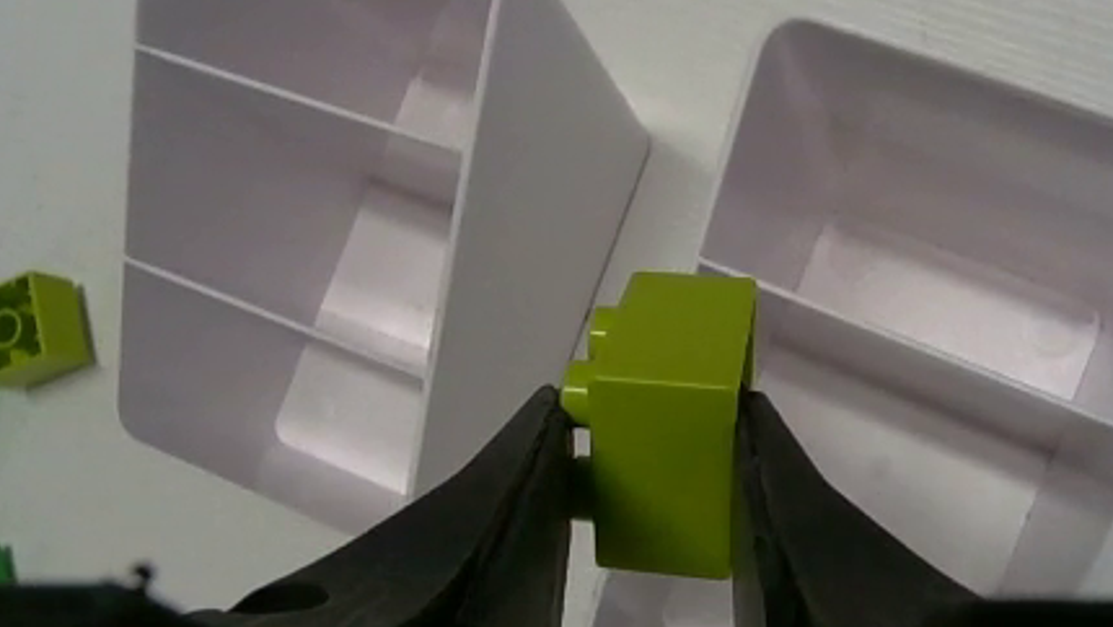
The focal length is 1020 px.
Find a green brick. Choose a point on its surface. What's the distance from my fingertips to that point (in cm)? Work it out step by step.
Where the fingertips would meet: at (656, 416), depth ≈ 14.9 cm
Green brick: at (22, 327), depth ≈ 34.3 cm
Forward = object depth - fingertip depth = 34.3 - 14.9 = 19.4 cm
Right of the fingertips ≈ -22.6 cm
Down from the fingertips ≈ -0.8 cm
Distance = √(forward² + right² + down²) = √(19.4² + (-22.6)² + (-0.8)²) = 29.8 cm
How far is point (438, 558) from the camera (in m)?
0.085
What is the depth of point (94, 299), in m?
0.366
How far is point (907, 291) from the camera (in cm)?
30.7
